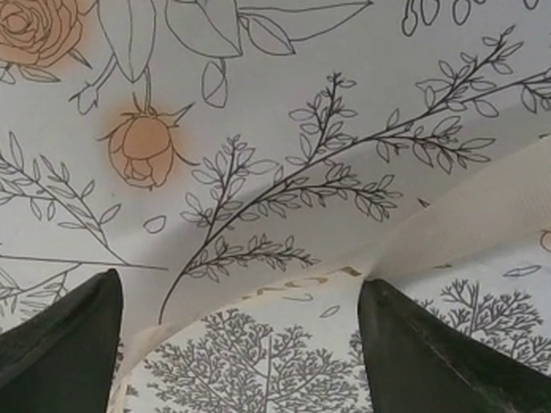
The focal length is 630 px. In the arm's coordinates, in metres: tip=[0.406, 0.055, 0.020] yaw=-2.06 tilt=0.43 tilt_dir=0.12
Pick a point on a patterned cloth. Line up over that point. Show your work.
Patterned cloth: at (211, 70)
Spot straight below the gripper: (247, 272)
Offset right in the image ≈ -0.007 m
Offset up in the image ≈ 0.052 m
Image right, in the arm's axes = (cos(yaw), sin(yaw)) = (cos(-2.06), sin(-2.06)) = (-0.470, -0.883)
Image up, in the arm's axes = (-sin(yaw), cos(yaw)) = (0.883, -0.470)
Move = offset right × image right + offset up × image up = -0.007 × (-0.470, -0.883) + 0.052 × (0.883, -0.470) = (0.049, -0.018) m
Goal = tip + move = (0.406, 0.055) + (0.049, -0.018) = (0.455, 0.037) m
Length of the move = √(0.049² + (-0.018)²) = 0.052 m
Lined up before the move (within 0.02 m)? 0.052 ≥ 0.02, so no
